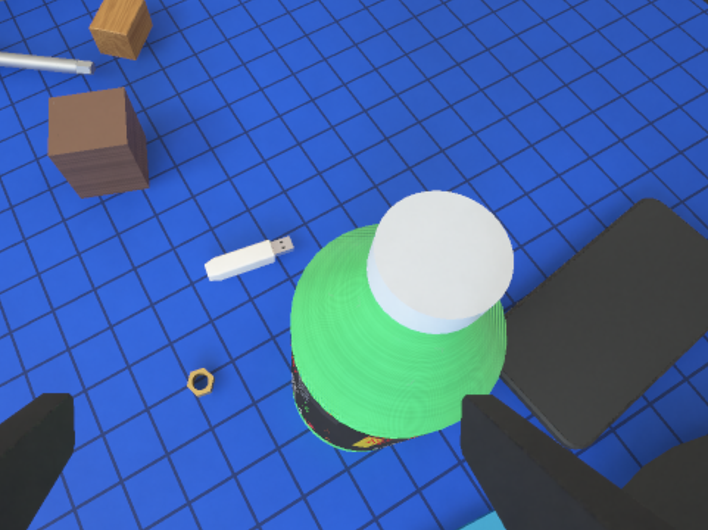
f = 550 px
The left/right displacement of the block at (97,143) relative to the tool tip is 9 centimeters to the left.
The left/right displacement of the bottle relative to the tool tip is 3 centimeters to the right.
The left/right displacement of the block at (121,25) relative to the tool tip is 10 centimeters to the left.
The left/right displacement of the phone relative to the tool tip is 19 centimeters to the right.
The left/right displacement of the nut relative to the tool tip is 4 centimeters to the left.
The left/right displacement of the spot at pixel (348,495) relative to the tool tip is 4 centimeters to the right.
